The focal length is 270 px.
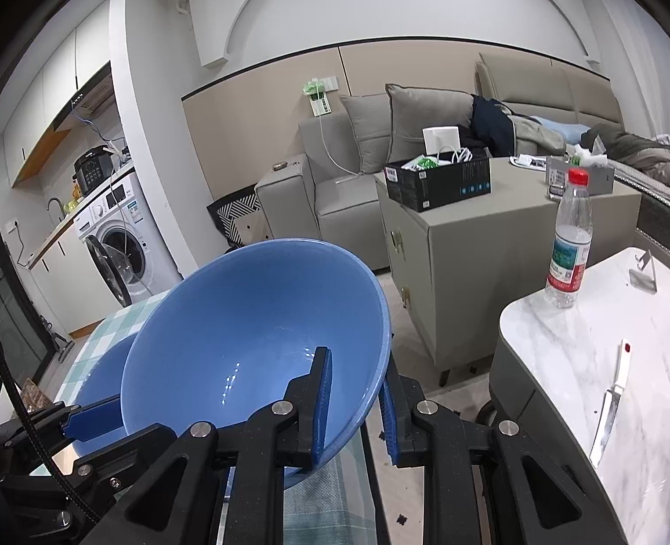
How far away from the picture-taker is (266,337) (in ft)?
0.656

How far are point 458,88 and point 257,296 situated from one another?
1.916 m

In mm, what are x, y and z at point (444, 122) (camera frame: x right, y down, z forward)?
(470, -679, 994)

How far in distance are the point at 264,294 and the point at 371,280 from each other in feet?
0.318

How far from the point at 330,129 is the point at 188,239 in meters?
0.983

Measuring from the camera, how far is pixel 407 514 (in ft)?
1.280

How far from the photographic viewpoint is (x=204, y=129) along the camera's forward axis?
1425mm

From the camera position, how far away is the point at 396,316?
94.2 cm

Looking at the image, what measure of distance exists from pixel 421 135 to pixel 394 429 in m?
1.225

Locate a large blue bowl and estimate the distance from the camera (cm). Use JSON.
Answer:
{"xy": [256, 338], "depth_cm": 20.0}

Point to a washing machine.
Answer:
(116, 246)

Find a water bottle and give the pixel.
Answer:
(567, 237)

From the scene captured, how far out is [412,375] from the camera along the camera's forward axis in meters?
0.719

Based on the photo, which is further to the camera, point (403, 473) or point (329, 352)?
point (403, 473)

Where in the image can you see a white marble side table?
[624, 382]

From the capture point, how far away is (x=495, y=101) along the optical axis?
3.793ft

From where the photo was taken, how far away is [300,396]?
8.5cm

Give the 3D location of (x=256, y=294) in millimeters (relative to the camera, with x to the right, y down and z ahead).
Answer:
(-61, 16, 202)

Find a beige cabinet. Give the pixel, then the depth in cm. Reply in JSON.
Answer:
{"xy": [471, 250], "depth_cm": 40.9}

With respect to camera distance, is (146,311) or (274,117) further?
(274,117)

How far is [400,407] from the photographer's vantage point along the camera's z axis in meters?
0.078

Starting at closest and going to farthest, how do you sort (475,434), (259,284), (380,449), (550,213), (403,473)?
(475,434) → (259,284) → (550,213) → (403,473) → (380,449)

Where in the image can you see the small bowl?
(103, 382)
